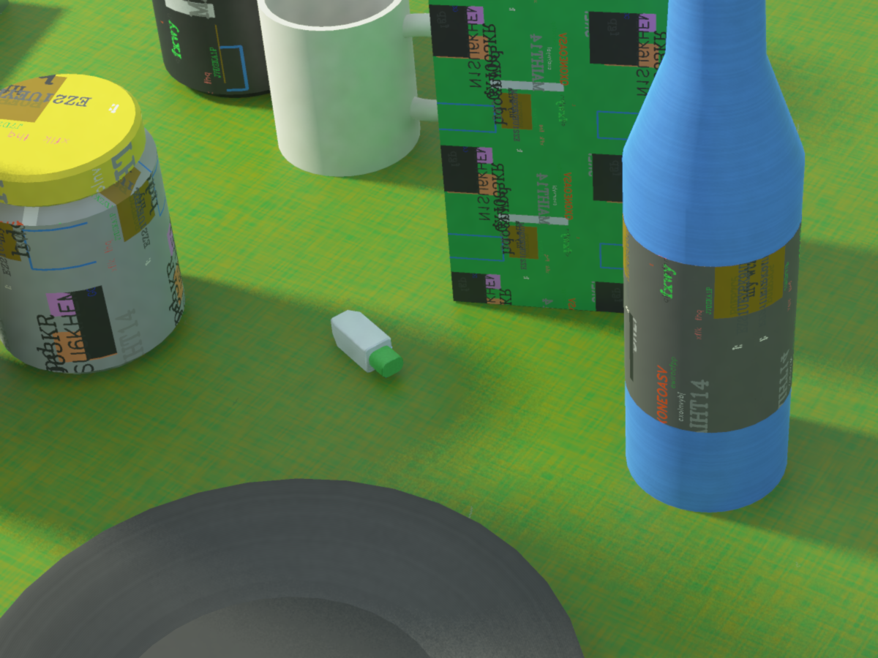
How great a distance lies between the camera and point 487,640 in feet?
2.24

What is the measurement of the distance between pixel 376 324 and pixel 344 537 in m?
0.13

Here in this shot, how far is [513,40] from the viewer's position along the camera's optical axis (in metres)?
0.75

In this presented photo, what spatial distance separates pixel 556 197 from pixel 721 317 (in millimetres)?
134

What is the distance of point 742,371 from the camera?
693 mm

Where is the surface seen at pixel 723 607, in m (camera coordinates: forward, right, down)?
(0.701, 0.099, 0.097)

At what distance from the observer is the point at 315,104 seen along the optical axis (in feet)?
2.91

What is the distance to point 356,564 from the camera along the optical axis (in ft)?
2.35

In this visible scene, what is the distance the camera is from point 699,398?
2.299 feet

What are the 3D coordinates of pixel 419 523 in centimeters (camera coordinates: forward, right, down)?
(72.0, -0.7, 6.9)

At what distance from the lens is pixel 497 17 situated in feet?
2.44

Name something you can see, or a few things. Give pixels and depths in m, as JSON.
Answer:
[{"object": "plug", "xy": [365, 343], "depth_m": 0.802}]

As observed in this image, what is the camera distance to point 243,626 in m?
0.70

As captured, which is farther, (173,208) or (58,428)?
(173,208)

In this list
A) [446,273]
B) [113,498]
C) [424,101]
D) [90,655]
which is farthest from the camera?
[424,101]

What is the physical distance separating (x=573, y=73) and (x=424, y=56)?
23.9 centimetres

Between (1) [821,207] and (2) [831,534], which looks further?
(1) [821,207]

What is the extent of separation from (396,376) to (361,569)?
4.43 inches
